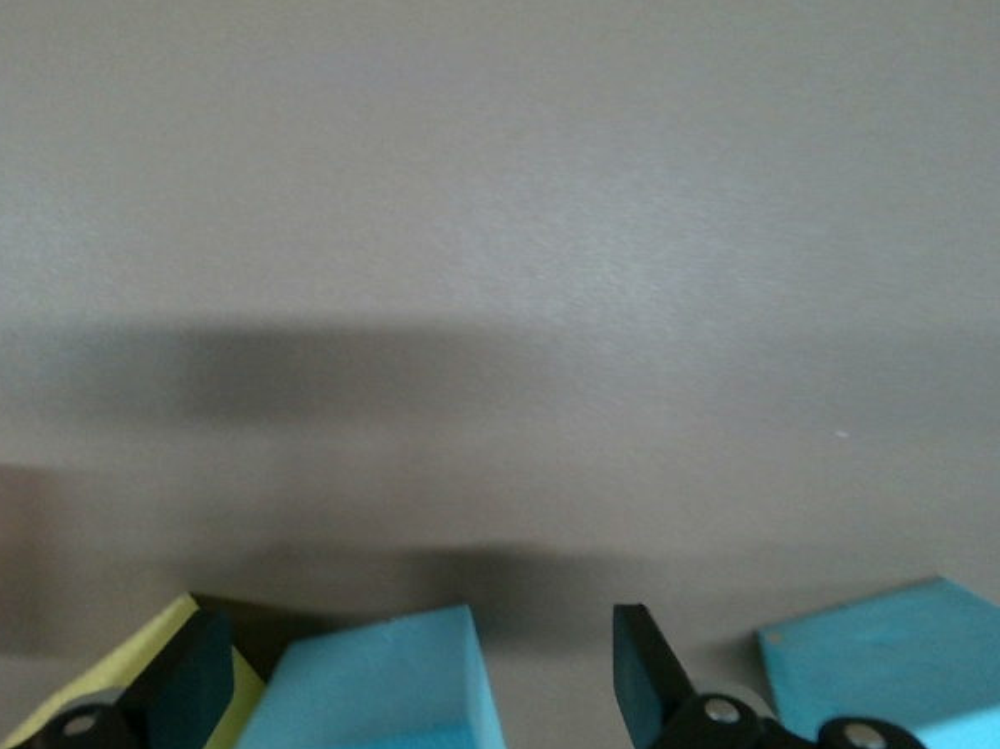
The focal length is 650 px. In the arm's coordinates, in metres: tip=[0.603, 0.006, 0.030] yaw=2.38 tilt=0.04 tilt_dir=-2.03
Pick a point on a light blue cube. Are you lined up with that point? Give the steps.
Light blue cube: at (375, 714)
Where the gripper would land: (431, 564)
Offset right in the picture ~ -0.011 m
Offset up in the picture ~ -0.019 m
Picture right, in the arm's axes = (cos(yaw), sin(yaw)) = (cos(2.38), sin(2.38)) = (-0.724, 0.690)
Picture up, in the arm's axes = (-sin(yaw), cos(yaw)) = (-0.690, -0.724)
Move = offset right * picture right + offset up * picture up = -0.011 * (-0.724, 0.690) + (-0.019) * (-0.690, -0.724) = (0.021, 0.006) m
New position = tip + move = (0.603, 0.006) + (0.021, 0.006) = (0.624, 0.012) m
Distance to move = sqrt(0.021**2 + 0.006**2) = 0.022 m
Lined up (within 0.02 m)? 0.022 >= 0.02, so no
